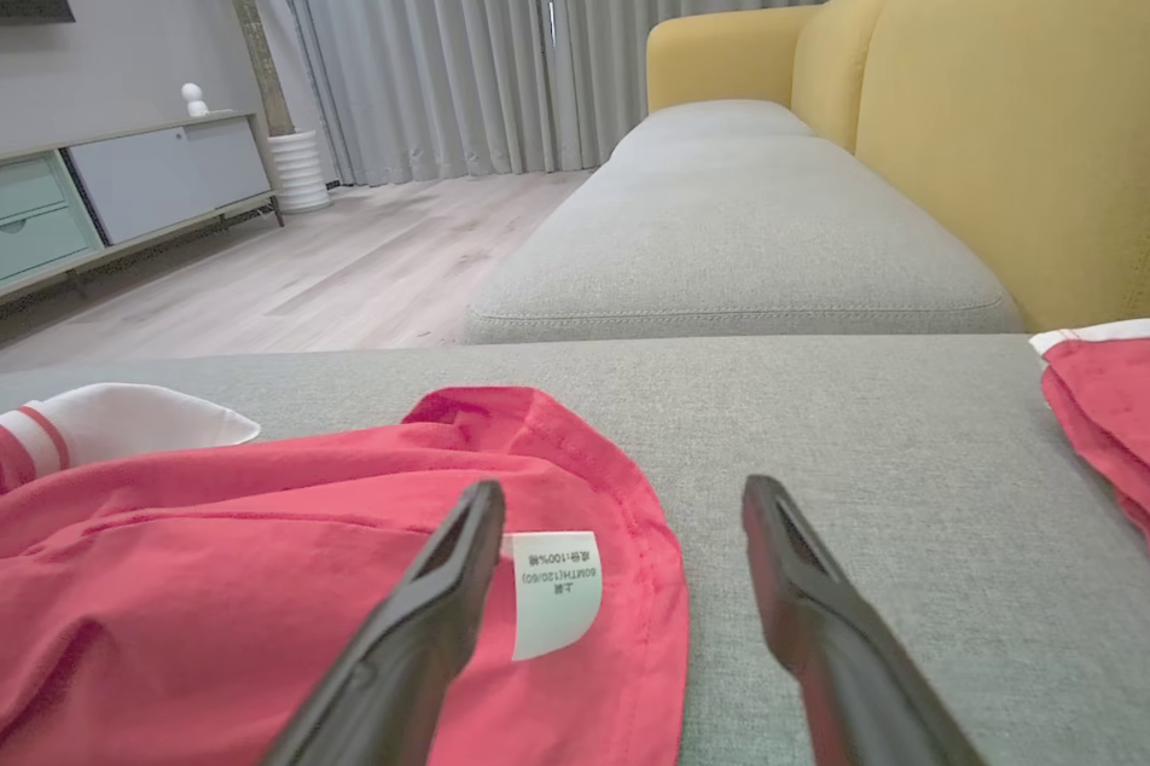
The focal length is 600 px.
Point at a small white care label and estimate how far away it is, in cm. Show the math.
Pixel: (556, 588)
Opposite edges: (553, 532), (559, 649)
Size in pixels = sqrt((559 - 553)**2 + (649 - 532)**2) = 117 px
Real size ~ 3.2 cm
Depth = focal length * real size / size in pixels = 600 * 3.2 / 117 = 16.4 cm
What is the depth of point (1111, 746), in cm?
14.9
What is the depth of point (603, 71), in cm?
317.4
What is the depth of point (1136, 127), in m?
0.430
